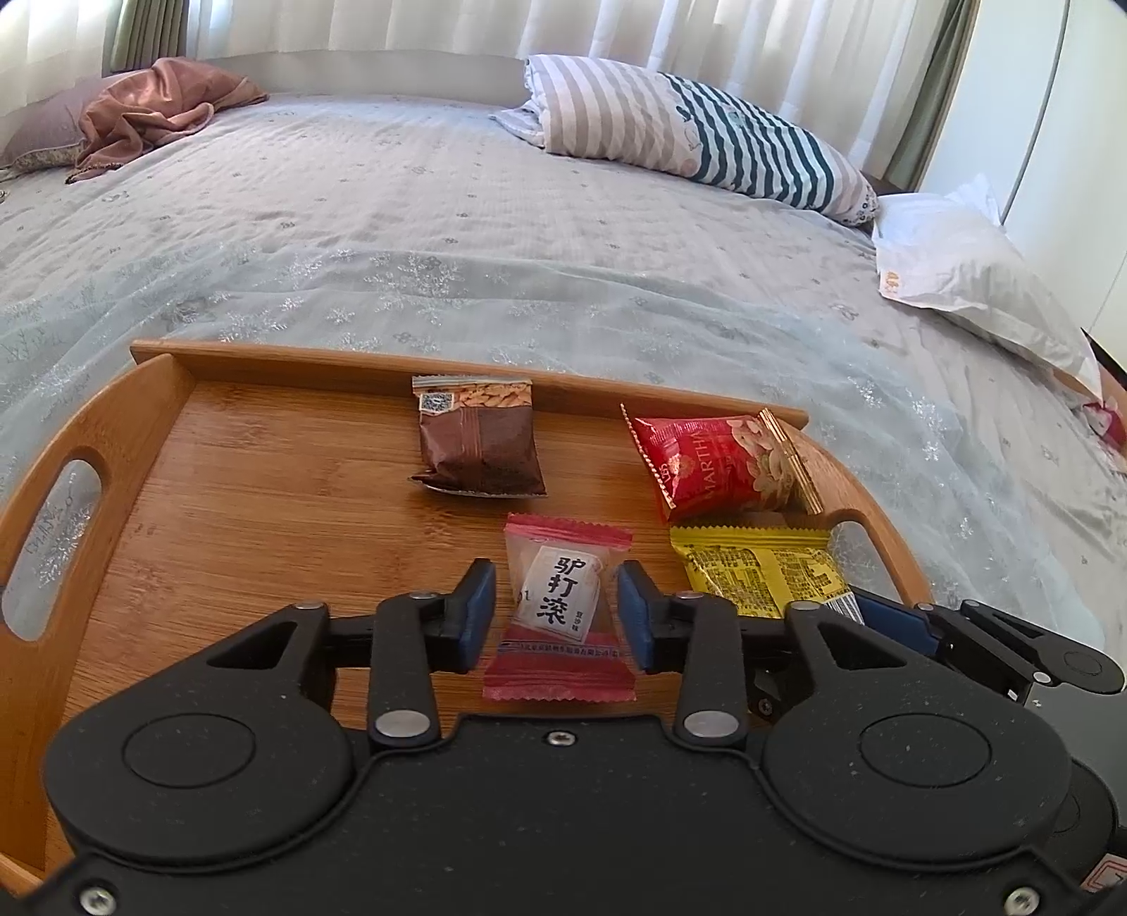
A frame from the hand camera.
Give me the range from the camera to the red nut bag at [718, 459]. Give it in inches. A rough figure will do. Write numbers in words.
eight inches

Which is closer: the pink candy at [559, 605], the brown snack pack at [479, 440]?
the pink candy

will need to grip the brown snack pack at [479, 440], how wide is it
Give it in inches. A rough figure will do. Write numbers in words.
two inches

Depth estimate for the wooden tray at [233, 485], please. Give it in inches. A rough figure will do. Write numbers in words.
seven inches

